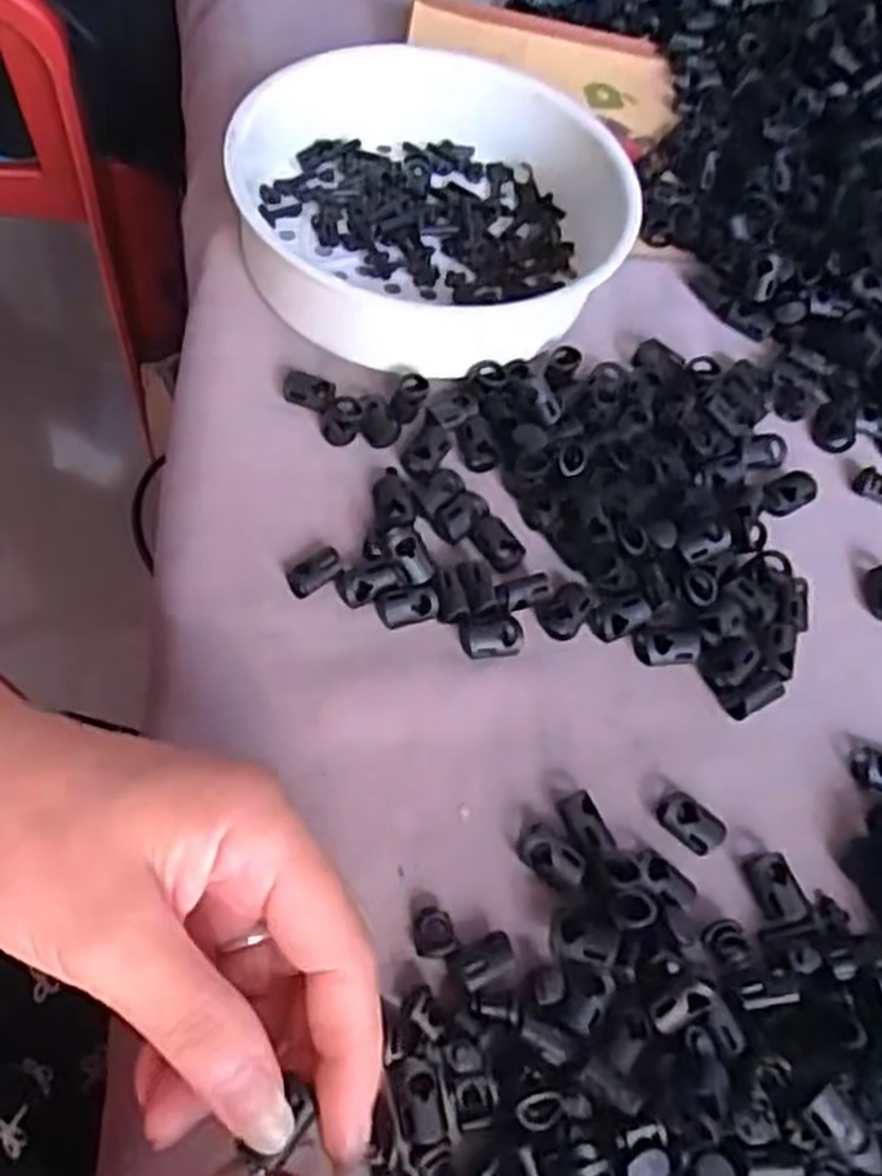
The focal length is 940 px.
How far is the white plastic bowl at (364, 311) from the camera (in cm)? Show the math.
Endpoints: (229, 195), (641, 195)
Actual size ≈ 17.3 cm
Size in pixels = 641 - 229 = 412 px
Depth = focal length · actual size / size in pixels = 940 · 17.3 / 412 = 39.5 cm
